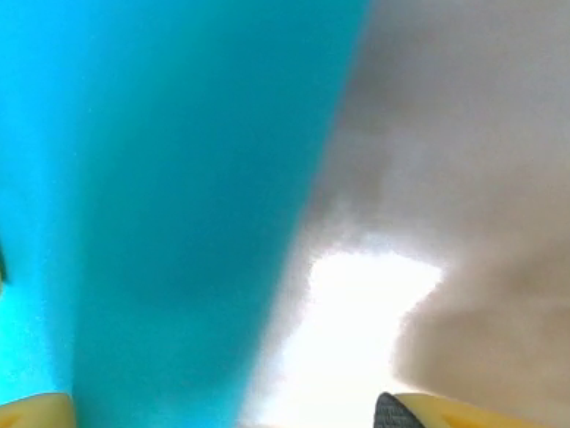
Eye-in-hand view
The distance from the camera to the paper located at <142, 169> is 10.2cm.
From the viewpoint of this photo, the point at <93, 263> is 11.5cm away.
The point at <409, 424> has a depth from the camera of 8.2cm.
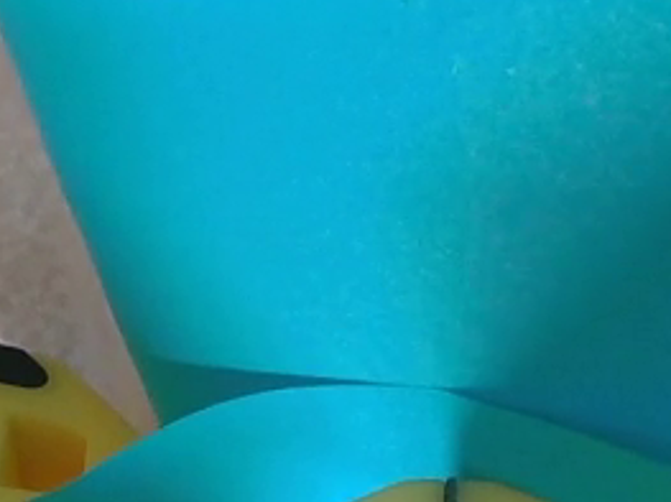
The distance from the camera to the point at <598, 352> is 7.7cm.
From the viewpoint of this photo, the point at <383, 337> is 9.7cm away.
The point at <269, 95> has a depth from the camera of 9.8cm.
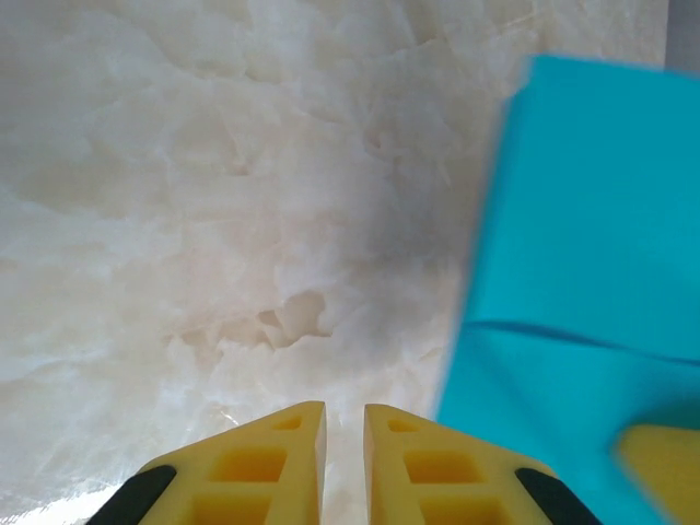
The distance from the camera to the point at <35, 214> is 14.7cm.
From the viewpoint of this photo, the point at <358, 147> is 23.8cm away.
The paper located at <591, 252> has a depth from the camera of 15.3cm.
